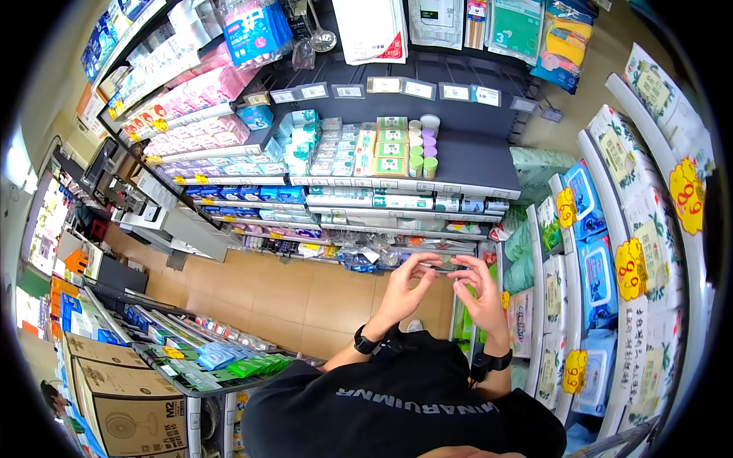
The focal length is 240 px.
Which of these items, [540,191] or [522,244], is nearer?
[522,244]

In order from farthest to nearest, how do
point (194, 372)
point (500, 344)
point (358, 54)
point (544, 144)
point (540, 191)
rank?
point (540, 191), point (544, 144), point (194, 372), point (358, 54), point (500, 344)

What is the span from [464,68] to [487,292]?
637 mm

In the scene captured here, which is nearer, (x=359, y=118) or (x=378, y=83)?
(x=378, y=83)

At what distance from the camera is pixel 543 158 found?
728mm

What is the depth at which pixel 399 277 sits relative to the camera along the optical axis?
0.402 m

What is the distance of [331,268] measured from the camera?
6.085ft

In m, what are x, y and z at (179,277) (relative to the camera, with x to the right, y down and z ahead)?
(-1.975, 0.532, 1.961)

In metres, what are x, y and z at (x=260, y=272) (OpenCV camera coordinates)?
(-0.849, 0.371, 1.823)

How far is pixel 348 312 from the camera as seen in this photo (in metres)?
1.732

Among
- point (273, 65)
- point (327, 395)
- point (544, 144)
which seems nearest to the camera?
point (327, 395)

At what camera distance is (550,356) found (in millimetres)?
394

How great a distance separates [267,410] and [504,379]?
0.441 meters

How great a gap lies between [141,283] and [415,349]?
10.077 feet

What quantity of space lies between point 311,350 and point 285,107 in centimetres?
152.2

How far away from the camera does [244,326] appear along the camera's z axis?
1.581 m

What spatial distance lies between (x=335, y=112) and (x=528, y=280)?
0.995m

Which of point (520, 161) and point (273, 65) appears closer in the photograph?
point (273, 65)

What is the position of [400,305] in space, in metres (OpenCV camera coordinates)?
(0.068, 0.136, 0.397)

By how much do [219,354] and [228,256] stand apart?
1452 mm

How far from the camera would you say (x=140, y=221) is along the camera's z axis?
4.261ft

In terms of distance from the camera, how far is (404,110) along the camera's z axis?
85.2cm

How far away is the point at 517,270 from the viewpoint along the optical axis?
0.739m
